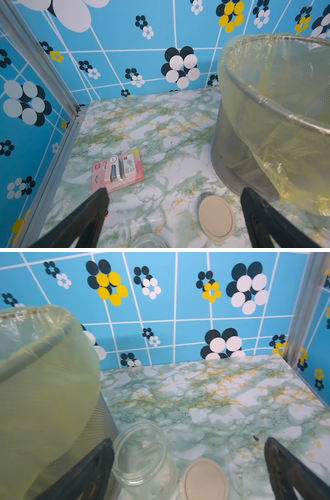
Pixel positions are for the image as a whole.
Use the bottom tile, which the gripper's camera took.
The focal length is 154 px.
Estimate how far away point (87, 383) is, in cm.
17.7
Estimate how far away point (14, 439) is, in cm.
11.4
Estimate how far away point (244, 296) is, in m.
0.464
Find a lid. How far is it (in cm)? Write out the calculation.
Pixel: (204, 479)
Edge pixels: (182, 479), (226, 479)
Size in pixels = 226 − 182 = 44 px
Actual size ≈ 7.6 cm
Distance from the camera = focal length × actual size ÷ size in pixels = 154 × 7.6 ÷ 44 = 26.6 cm
